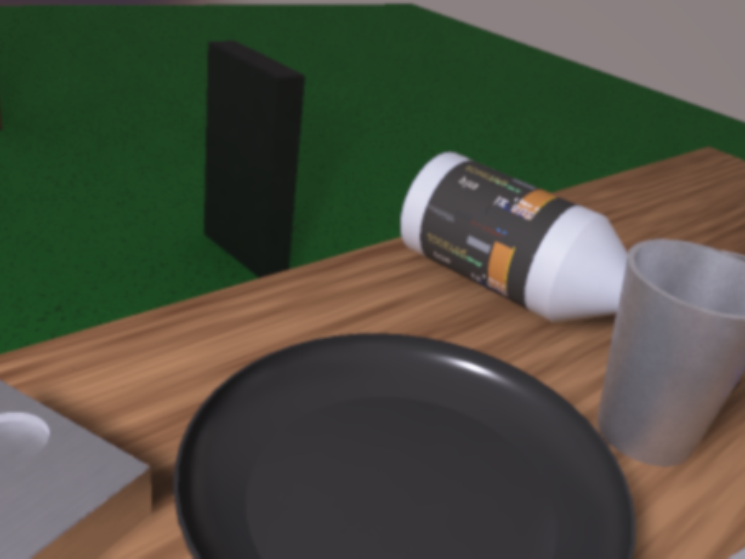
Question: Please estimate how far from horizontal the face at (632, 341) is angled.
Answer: 83 degrees

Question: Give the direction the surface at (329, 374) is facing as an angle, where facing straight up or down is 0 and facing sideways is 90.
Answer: 27 degrees

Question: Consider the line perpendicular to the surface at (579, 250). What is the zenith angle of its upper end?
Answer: 53 degrees

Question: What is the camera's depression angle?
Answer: 30 degrees

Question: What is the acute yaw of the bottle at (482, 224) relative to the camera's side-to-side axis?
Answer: 42 degrees

